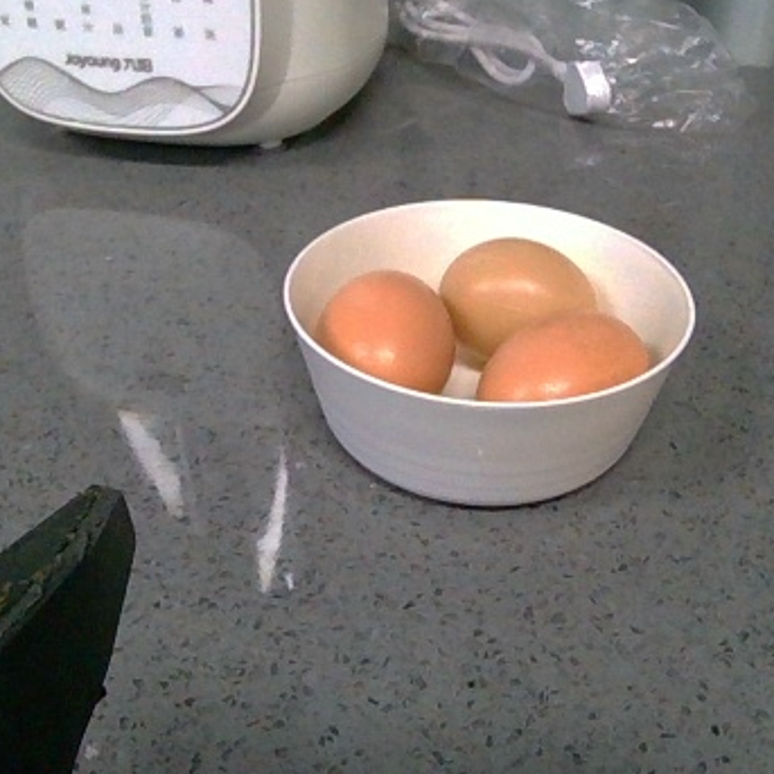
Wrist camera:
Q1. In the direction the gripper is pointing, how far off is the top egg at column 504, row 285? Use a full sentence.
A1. Ignoring sideways offset, the top egg at column 504, row 285 is ahead of the fingertips along the approach axis by 0.171 metres.

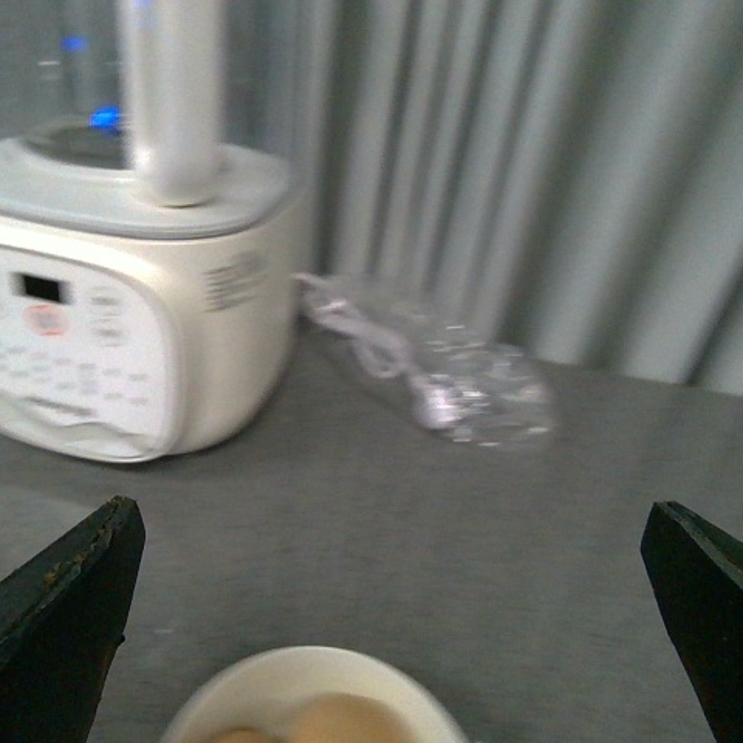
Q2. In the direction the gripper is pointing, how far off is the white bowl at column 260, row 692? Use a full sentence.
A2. Ignoring sideways offset, the white bowl at column 260, row 692 is ahead of the fingertips along the approach axis by 0.078 metres.

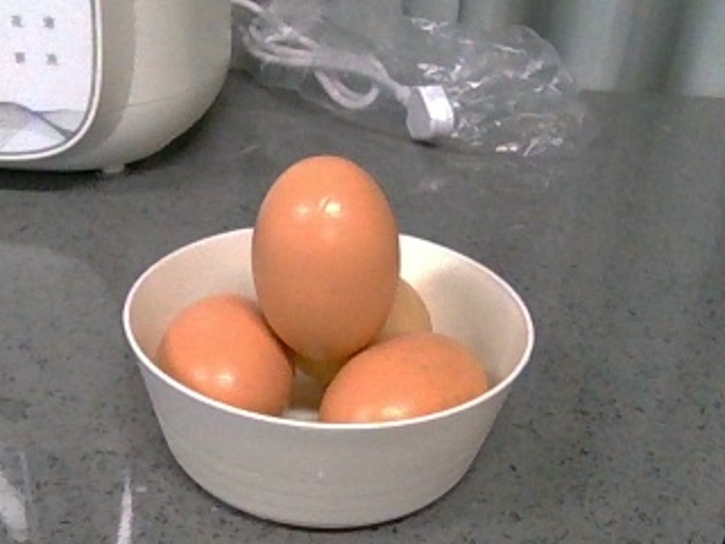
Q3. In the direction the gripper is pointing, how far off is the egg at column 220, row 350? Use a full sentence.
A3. Ignoring sideways offset, the egg at column 220, row 350 is ahead of the fingertips along the approach axis by 0.149 metres.

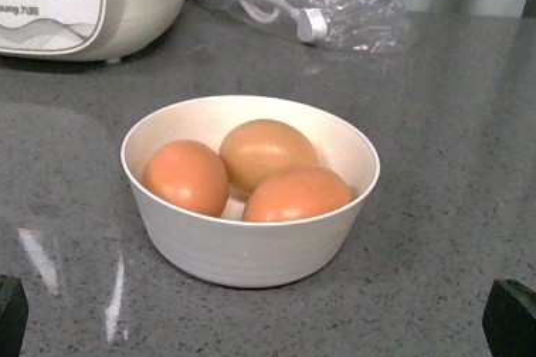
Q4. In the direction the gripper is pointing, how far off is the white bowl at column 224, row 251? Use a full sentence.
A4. Ignoring sideways offset, the white bowl at column 224, row 251 is ahead of the fingertips along the approach axis by 0.105 metres.

